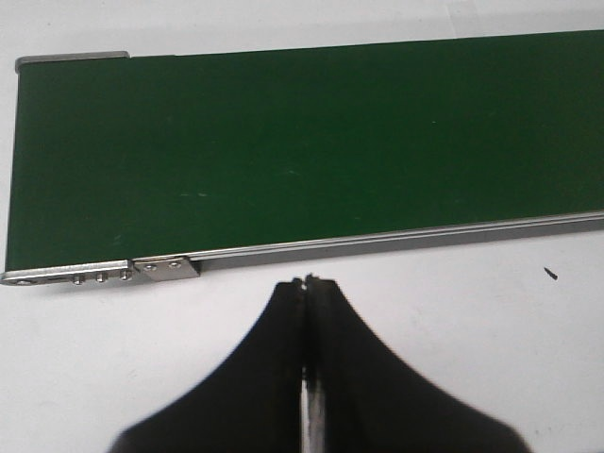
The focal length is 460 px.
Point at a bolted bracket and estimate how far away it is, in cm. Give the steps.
Position in the image: (173, 268)
Edges: (138, 271), (200, 266)
Apparent span = √((200 − 138)² + (271 − 266)²) = 62 px
Physical span ≈ 4.5 cm
Depth = focal length × physical span / apparent span = 460 × 4.5 / 62 = 33.4 cm
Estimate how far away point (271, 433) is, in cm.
5.6
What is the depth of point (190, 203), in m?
0.310
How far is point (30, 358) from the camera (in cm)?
33.7
